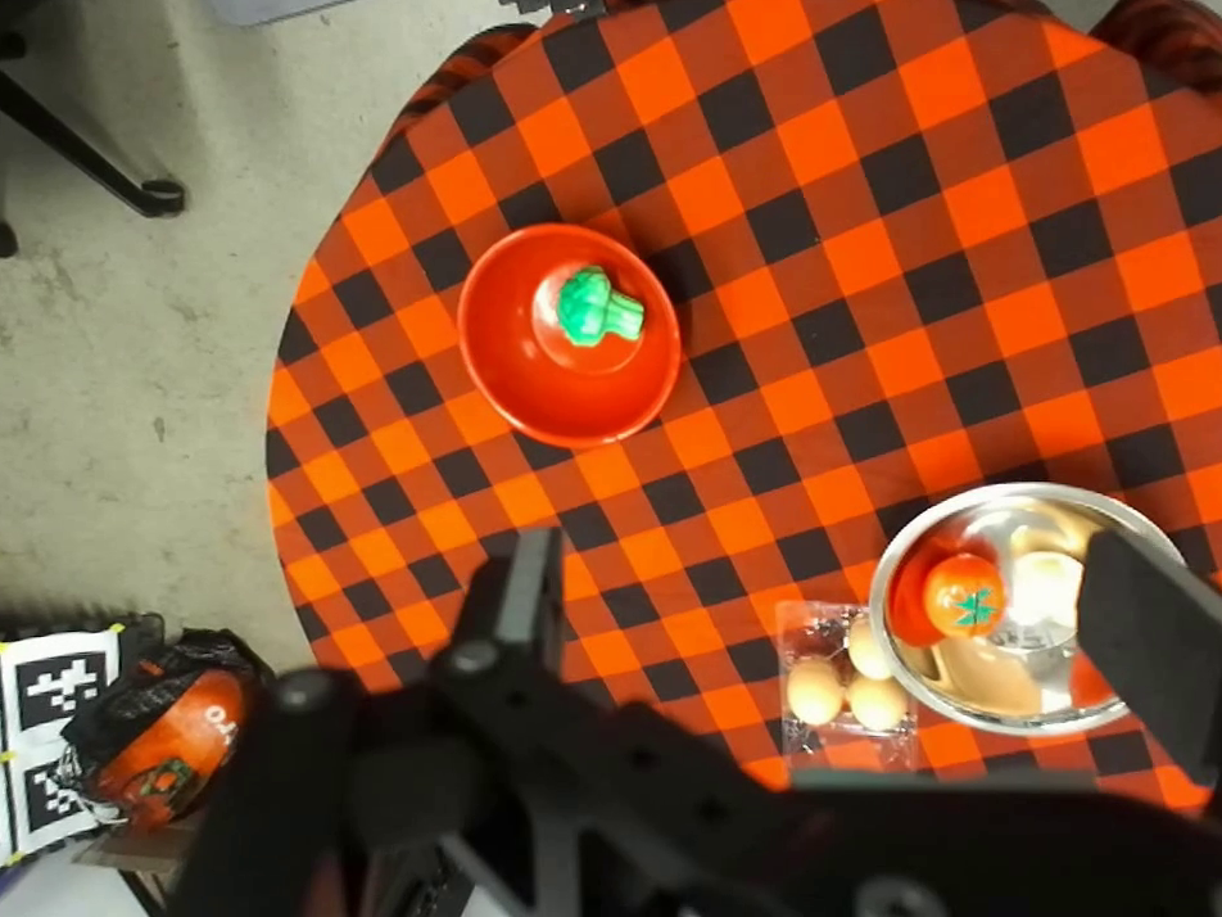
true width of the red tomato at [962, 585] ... 0.05 m.
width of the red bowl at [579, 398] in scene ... 0.16 m.
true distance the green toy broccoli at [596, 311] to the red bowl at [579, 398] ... 0.10 m.
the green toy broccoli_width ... 0.05 m.
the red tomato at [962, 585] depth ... 0.65 m.
